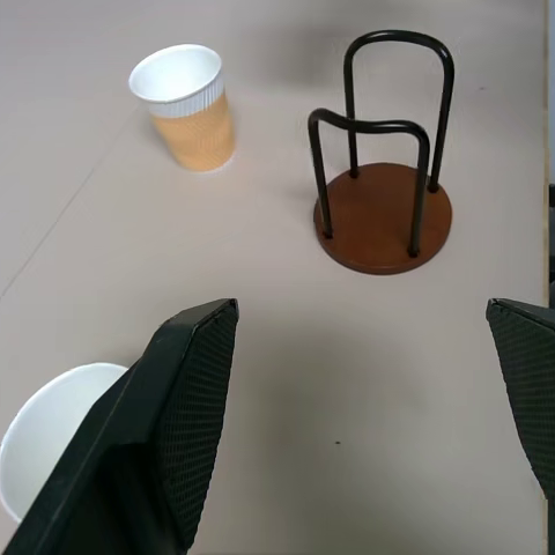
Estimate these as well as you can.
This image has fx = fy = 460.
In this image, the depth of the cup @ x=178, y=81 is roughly 14.8 inches.
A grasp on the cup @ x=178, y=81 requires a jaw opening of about 2.4 inches.
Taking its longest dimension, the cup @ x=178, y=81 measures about 3.9 inches.
